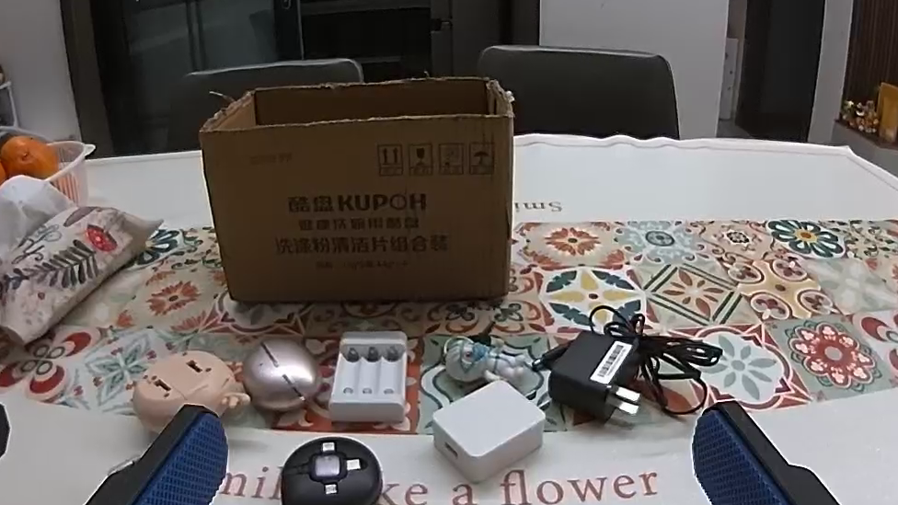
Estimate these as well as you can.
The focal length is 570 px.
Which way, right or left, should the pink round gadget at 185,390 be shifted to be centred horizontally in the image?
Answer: right
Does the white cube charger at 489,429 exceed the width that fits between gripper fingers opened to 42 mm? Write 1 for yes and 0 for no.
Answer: 1
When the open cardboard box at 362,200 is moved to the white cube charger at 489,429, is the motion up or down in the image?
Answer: down
